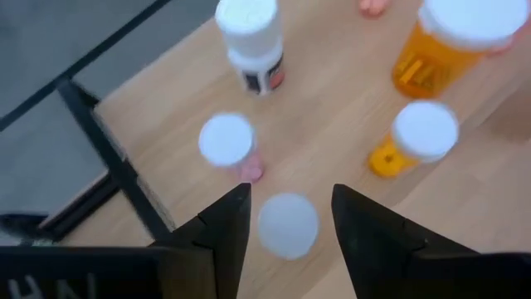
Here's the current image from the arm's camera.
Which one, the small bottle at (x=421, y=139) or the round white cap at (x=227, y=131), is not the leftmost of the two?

the small bottle

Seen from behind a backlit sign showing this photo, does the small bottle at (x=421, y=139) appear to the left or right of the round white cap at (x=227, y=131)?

left

